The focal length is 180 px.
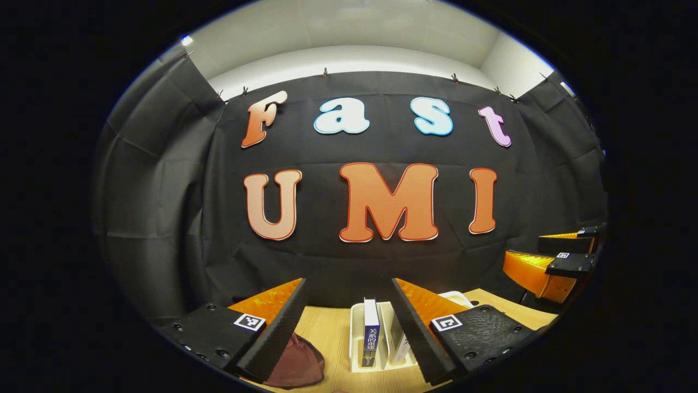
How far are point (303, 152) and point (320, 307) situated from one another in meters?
0.79

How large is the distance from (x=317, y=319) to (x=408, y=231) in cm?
56.1

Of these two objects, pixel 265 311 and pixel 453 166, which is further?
pixel 453 166

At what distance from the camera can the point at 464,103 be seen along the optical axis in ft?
2.01

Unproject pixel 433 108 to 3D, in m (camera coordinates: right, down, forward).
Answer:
(0.396, -0.470, 0.627)

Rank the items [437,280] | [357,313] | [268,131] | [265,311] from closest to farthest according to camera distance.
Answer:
[265,311], [357,313], [437,280], [268,131]

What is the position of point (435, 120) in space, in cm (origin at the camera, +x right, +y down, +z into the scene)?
(38.7, -39.4, 62.3)

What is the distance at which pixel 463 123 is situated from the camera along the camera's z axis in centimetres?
60.6

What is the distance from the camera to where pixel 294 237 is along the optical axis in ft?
2.09

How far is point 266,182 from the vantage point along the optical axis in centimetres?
66.4

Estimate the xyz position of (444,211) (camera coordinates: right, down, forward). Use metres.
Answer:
(0.372, 0.053, 0.595)

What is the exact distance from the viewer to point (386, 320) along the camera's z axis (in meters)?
0.40

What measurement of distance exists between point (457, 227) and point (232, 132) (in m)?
1.16

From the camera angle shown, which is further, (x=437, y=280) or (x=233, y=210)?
(x=233, y=210)

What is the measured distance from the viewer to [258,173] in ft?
2.21

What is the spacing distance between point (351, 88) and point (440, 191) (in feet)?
2.15

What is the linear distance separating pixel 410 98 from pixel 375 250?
76.2cm

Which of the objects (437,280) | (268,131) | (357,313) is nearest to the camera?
(357,313)

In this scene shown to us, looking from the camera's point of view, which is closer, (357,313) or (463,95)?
(357,313)

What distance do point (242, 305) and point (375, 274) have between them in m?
0.63

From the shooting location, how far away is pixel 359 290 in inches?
24.99

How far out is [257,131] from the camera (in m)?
0.69

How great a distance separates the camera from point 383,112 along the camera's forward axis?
64.1 centimetres
